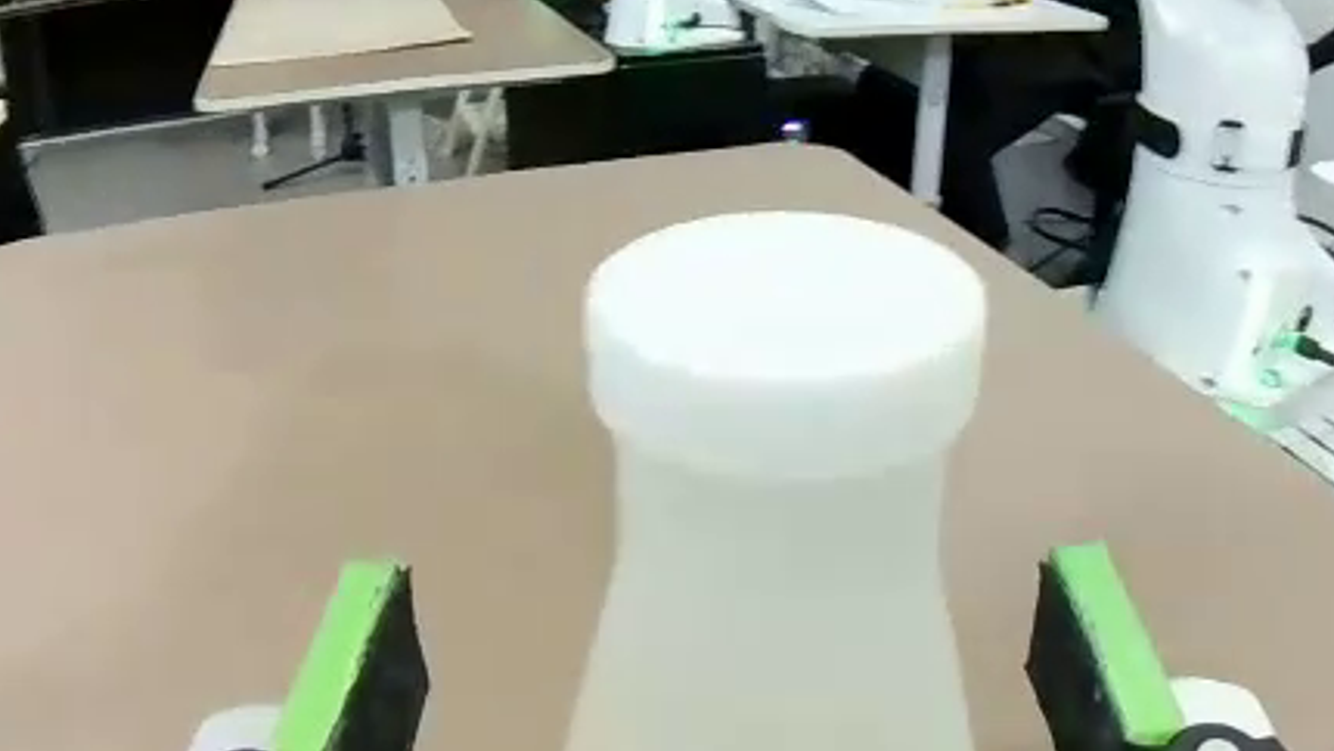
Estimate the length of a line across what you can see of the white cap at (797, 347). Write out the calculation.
Physical span ~ 4.7 cm
Edges: (587, 347), (981, 347)
Apparent span = 981 - 587 = 394 px
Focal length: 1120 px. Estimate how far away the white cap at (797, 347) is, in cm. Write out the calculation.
Distance = focal length * physical span / apparent span = 1120 * 4.7 / 394 = 13.4 cm
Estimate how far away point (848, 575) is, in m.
0.132
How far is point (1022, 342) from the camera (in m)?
0.503
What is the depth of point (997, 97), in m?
2.259
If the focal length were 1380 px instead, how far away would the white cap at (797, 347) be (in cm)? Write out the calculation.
Distance = focal length * physical span / apparent span = 1380 * 4.7 / 394 = 16.5 cm
